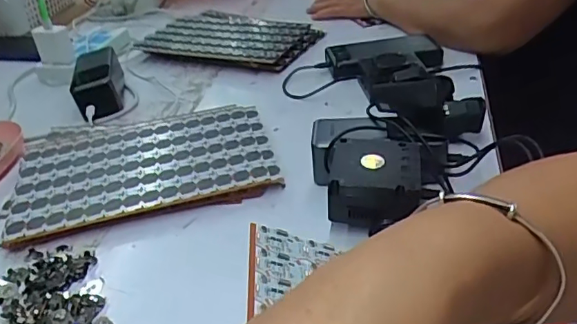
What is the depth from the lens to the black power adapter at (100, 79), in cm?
73.8
